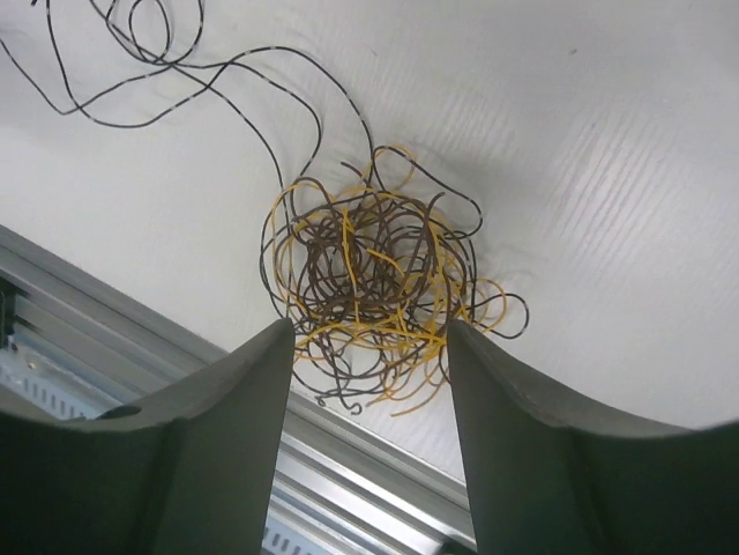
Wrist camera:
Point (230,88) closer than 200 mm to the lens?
No
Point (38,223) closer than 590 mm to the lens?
Yes
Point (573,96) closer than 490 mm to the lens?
Yes
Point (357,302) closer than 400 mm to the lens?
Yes
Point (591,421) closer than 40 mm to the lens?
No
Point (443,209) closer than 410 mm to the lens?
Yes
